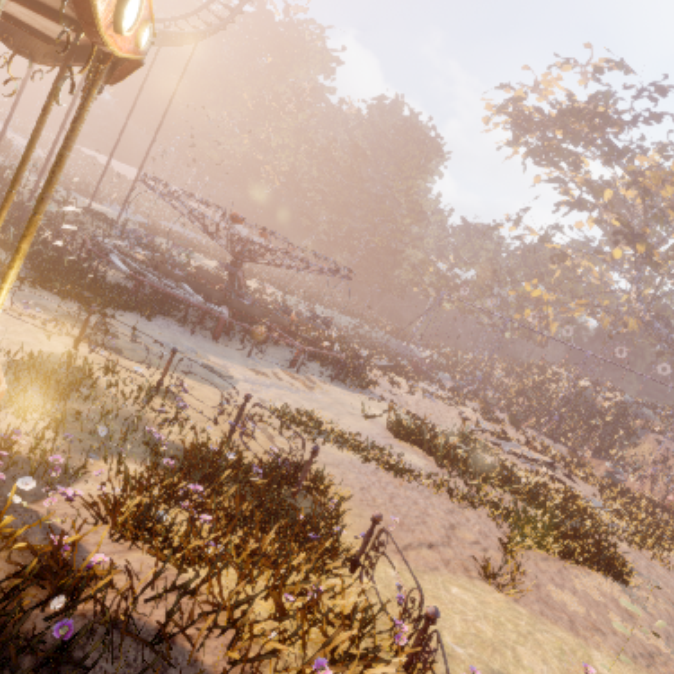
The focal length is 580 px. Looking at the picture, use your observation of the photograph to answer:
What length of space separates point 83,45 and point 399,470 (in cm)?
1037

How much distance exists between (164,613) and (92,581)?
835 mm

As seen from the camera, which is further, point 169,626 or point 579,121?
point 579,121

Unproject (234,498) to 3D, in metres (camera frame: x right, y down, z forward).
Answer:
(-1.37, 2.16, 7.96)

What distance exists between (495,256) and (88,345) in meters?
71.8

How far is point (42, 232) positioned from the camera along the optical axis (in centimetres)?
2509

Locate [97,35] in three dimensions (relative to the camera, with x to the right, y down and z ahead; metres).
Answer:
(-1.75, -2.23, 4.19)

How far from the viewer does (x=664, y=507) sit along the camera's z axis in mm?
28663

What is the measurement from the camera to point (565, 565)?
12634 mm

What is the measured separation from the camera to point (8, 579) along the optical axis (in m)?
4.73

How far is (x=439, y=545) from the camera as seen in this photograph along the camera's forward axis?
34.6 feet

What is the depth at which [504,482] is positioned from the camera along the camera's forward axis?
17500mm

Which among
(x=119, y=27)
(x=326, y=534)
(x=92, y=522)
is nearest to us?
(x=119, y=27)

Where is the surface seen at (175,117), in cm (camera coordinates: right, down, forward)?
(-2005, -2755, 7117)

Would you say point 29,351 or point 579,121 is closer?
point 29,351

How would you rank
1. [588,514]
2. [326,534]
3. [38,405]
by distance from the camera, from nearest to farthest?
[326,534] → [38,405] → [588,514]

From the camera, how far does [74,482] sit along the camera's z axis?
7.91 metres

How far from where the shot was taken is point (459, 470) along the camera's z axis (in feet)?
50.4

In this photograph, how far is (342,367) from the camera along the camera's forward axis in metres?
22.3

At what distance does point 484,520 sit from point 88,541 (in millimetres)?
9442

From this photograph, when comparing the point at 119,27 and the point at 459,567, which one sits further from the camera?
the point at 459,567

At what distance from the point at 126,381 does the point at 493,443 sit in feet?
54.5

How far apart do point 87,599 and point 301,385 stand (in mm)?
14365
